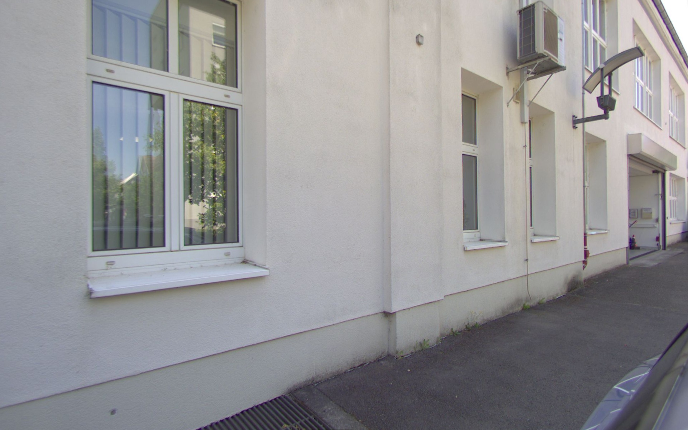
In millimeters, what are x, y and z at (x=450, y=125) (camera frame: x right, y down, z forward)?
(1389, -1024, 4441)

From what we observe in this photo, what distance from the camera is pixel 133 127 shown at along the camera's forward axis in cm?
301

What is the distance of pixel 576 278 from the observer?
281 inches

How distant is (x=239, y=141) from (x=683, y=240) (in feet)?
71.2

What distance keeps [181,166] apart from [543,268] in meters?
5.91

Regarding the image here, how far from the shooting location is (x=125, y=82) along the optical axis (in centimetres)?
256

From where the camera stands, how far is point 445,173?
435 cm

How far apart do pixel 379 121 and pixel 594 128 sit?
7.44 meters

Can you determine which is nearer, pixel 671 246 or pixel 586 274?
pixel 586 274

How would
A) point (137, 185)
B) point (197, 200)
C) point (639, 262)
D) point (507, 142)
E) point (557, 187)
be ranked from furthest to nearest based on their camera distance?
1. point (639, 262)
2. point (557, 187)
3. point (507, 142)
4. point (197, 200)
5. point (137, 185)

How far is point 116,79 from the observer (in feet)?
8.28

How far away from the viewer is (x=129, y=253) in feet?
8.31

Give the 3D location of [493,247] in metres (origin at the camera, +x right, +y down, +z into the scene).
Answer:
(2.18, 0.50, 5.04)

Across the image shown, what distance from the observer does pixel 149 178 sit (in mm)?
2981

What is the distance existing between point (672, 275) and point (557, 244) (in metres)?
4.46

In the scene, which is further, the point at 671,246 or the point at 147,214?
the point at 671,246

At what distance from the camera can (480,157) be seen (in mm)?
5648

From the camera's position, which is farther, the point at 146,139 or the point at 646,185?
the point at 646,185

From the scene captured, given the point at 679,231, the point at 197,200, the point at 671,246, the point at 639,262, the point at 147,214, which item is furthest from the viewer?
the point at 679,231

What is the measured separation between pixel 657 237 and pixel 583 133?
32.7 ft

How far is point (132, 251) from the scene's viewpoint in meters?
2.56

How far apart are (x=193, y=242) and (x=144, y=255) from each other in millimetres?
684

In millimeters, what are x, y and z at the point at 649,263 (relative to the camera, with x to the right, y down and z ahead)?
(9114, 1477, 10437)
